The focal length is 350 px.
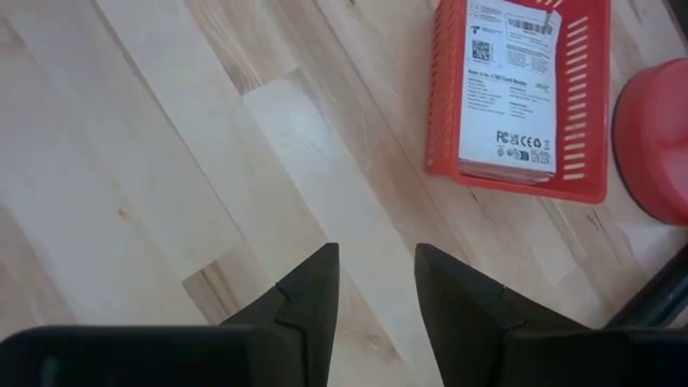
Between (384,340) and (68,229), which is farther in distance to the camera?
(384,340)

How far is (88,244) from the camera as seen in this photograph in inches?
7.41

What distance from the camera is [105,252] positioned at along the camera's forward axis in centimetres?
19.0

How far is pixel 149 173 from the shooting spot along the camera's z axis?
20.0 cm

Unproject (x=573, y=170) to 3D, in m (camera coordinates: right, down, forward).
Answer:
(0.155, -0.017, 0.235)

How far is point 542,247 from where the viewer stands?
27.0 cm

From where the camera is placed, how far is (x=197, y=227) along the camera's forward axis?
0.204 m

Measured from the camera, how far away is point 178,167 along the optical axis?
204 mm

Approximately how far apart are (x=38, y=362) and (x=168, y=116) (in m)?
0.195

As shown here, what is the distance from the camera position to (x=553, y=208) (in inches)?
10.94

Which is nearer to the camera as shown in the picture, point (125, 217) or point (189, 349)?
point (189, 349)

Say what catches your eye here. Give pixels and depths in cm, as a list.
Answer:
- red bin (520, 91): 23.3 cm

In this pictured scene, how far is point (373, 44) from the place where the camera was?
0.245m

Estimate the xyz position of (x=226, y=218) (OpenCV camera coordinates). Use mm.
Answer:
(-71, 14, 208)

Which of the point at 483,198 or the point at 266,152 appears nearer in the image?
the point at 266,152

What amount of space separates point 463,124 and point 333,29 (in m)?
0.109

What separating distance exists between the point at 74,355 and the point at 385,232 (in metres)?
0.206

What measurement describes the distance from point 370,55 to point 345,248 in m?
0.135
